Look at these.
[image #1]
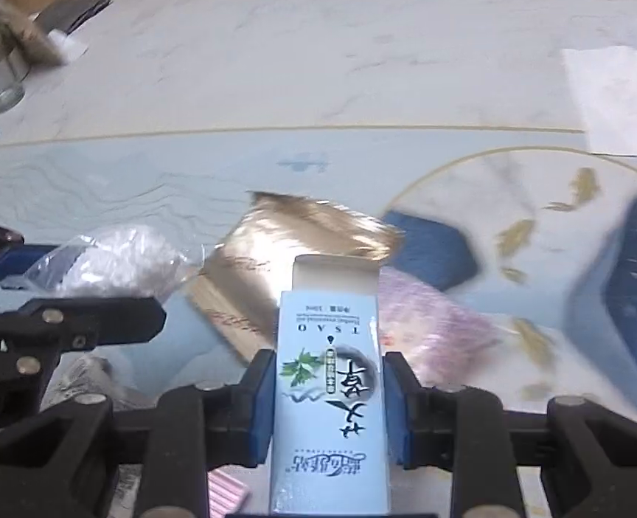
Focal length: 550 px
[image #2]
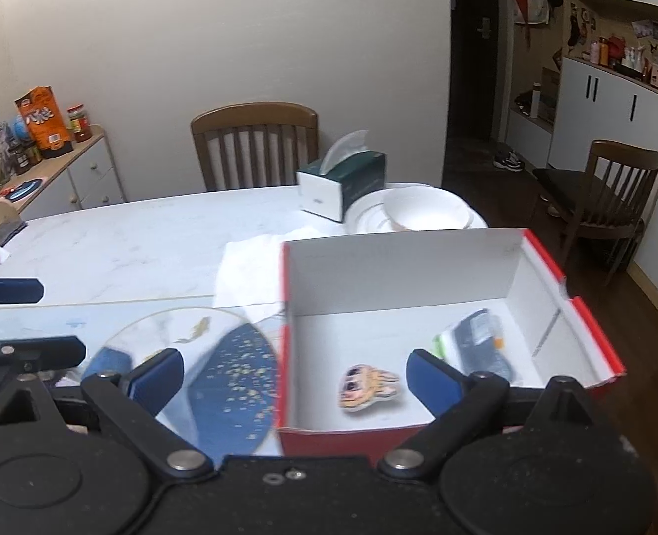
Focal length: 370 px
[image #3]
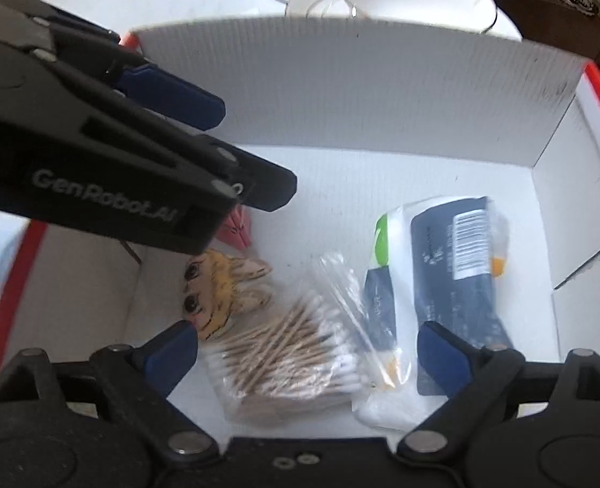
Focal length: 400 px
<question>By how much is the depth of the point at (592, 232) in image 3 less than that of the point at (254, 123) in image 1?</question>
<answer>242 mm</answer>
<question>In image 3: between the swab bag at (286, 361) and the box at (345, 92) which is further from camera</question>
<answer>the box</answer>
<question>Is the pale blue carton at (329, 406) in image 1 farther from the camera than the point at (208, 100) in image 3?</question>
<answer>no</answer>
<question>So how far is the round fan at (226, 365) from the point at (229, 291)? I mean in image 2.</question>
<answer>120 mm</answer>
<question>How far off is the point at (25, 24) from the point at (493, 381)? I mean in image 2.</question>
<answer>1652 mm</answer>
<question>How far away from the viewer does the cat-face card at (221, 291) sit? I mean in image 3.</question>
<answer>201 mm</answer>
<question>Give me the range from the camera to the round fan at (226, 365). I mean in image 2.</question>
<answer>381 mm</answer>
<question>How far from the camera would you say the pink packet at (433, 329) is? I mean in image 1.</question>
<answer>239 mm</answer>
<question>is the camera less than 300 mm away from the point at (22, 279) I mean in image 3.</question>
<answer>yes</answer>
